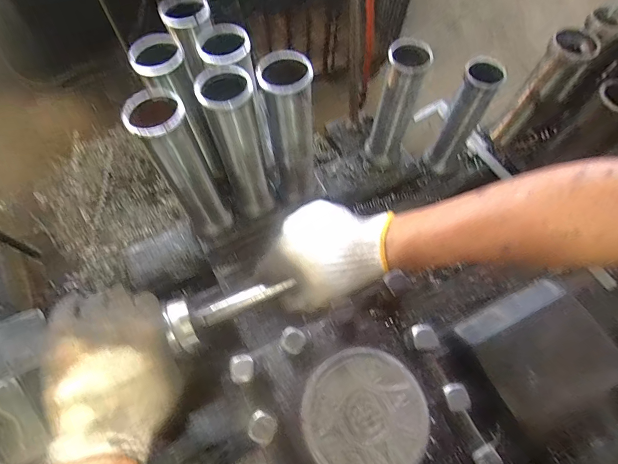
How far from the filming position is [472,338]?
0.373m

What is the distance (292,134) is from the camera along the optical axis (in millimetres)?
382

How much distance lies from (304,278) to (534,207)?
0.604ft

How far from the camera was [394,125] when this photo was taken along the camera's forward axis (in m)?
0.499

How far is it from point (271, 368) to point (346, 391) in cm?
7.3

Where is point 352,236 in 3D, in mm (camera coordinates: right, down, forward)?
(37, 4, 301)

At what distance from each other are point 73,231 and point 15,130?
3.086ft

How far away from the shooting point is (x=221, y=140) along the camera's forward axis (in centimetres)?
35.4

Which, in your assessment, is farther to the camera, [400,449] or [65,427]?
[65,427]

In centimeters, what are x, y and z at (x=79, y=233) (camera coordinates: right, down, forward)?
(-67.4, 0.5, 103.7)

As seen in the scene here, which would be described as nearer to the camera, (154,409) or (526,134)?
(154,409)

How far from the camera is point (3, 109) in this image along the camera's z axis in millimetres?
1568

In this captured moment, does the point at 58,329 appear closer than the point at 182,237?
Yes

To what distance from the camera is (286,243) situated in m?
0.302

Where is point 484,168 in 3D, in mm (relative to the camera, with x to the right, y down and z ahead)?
(298, -107, 600)

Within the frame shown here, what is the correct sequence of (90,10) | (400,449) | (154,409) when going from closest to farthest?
1. (400,449)
2. (154,409)
3. (90,10)

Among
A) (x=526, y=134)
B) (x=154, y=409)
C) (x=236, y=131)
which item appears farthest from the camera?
(x=526, y=134)

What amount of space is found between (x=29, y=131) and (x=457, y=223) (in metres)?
1.970

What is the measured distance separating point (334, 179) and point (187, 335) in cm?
33.5

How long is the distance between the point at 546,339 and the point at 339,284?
0.261m

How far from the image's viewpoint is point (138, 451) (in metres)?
0.255

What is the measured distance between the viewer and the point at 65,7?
5.174ft

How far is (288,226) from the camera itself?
12.42 inches
